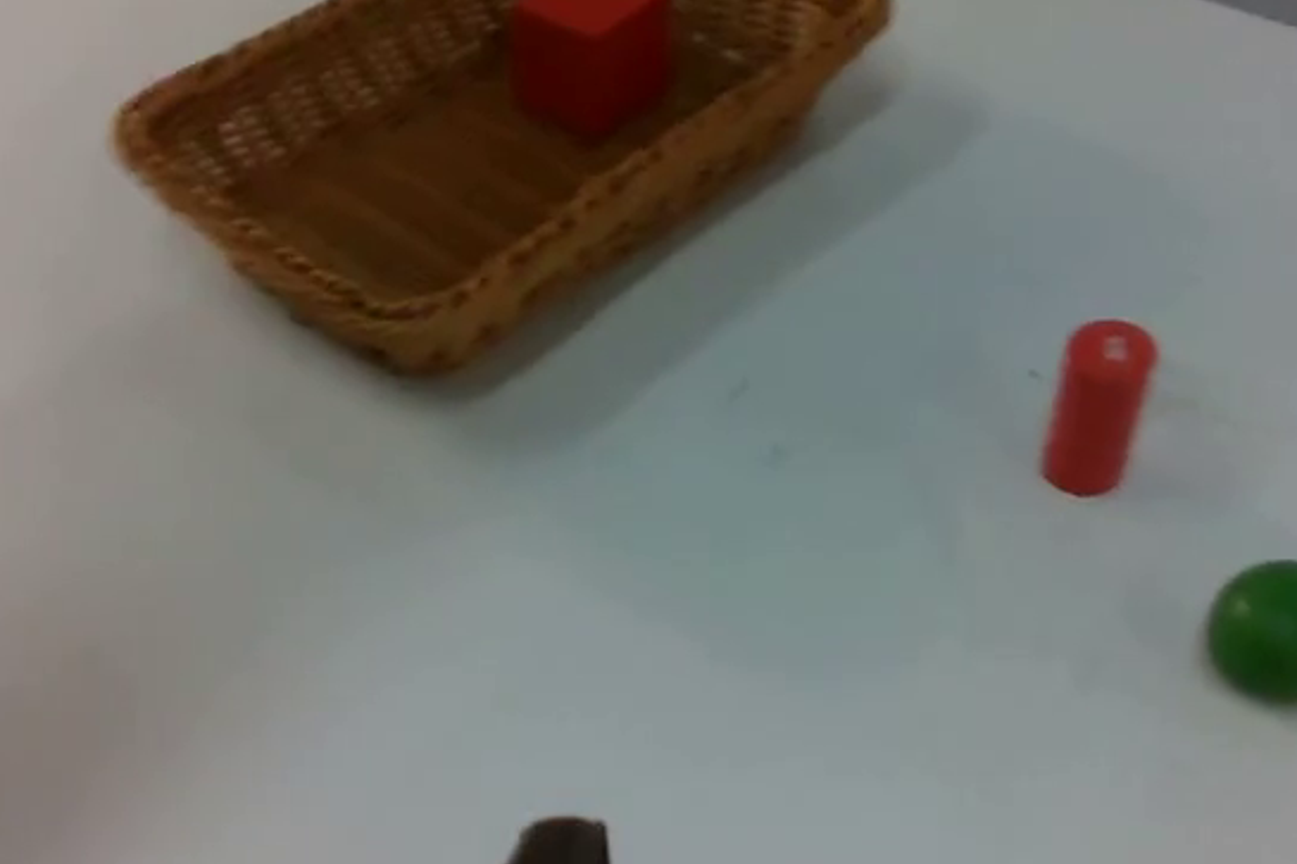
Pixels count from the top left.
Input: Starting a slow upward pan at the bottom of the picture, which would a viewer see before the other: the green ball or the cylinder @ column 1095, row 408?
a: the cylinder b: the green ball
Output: b
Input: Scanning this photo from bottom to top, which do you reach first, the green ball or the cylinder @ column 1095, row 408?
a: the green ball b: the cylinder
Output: a
